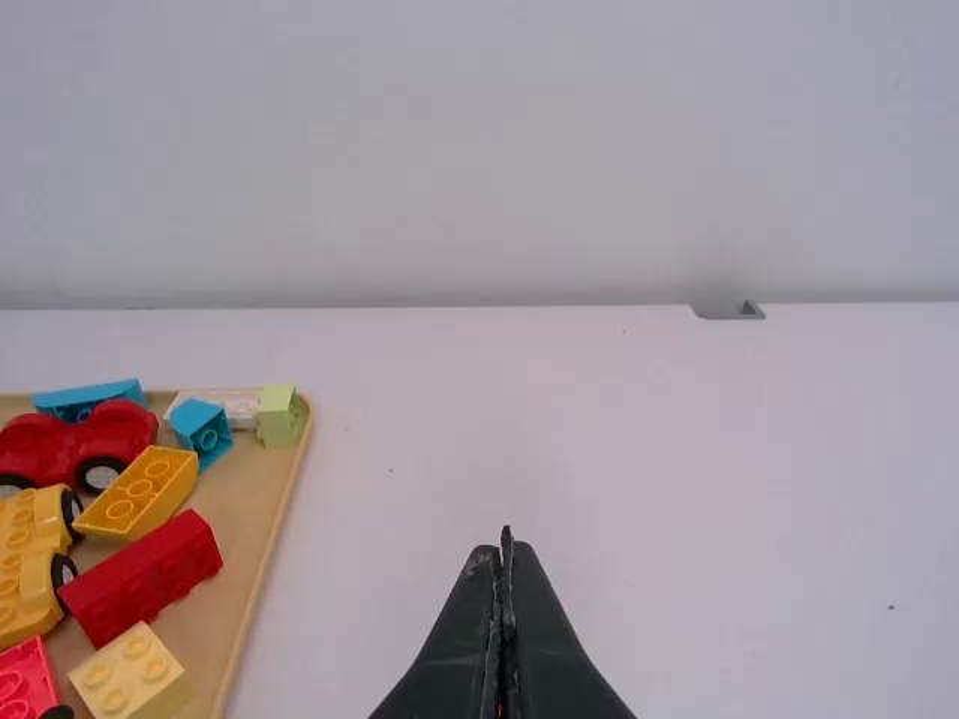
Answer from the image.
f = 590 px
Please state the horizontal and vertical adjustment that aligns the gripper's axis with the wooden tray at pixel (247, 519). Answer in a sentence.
Aligning the claw with the wooden tray at pixel (247, 519) in the tool frame takes 0.143 m left and 0.157 m down.

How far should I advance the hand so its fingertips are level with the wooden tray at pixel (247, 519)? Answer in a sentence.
The fingertips would come level with the wooden tray at pixel (247, 519) after a forward move of 0.194 m.

